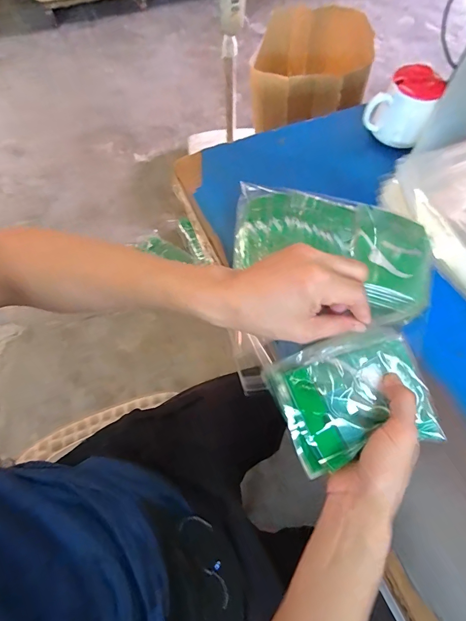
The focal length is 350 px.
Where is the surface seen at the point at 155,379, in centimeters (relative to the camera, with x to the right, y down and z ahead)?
(-26.6, 24.0, 121.4)

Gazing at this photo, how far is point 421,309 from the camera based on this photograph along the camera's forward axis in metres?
0.442

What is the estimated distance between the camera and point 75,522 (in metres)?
0.341

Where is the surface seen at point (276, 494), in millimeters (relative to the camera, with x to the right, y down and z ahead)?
(128, 535, 980)

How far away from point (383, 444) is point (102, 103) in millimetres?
2033

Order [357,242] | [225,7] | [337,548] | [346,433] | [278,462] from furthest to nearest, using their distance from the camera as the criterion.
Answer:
1. [225,7]
2. [278,462]
3. [357,242]
4. [346,433]
5. [337,548]

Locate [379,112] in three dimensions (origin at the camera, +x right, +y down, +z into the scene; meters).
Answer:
(0.241, -0.321, 0.576)

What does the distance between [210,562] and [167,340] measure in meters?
0.862

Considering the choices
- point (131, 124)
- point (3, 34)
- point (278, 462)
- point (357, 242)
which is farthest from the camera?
point (3, 34)

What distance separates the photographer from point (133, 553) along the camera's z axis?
0.369 meters

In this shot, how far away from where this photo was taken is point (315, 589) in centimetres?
26.5

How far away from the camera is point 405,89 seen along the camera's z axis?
1.797ft

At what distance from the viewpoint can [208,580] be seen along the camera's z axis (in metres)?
0.423

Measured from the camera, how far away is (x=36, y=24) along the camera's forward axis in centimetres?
202.8

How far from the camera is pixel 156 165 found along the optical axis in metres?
1.610

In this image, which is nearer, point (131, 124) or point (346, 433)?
point (346, 433)

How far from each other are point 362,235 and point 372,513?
13.49 inches

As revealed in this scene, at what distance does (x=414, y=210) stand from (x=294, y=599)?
0.535 meters

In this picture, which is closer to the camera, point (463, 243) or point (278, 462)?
point (463, 243)

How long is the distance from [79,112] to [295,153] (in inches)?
60.96

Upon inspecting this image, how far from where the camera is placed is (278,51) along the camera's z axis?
1.038 meters

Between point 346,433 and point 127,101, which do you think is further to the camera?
point 127,101

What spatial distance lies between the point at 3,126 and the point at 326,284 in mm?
1973
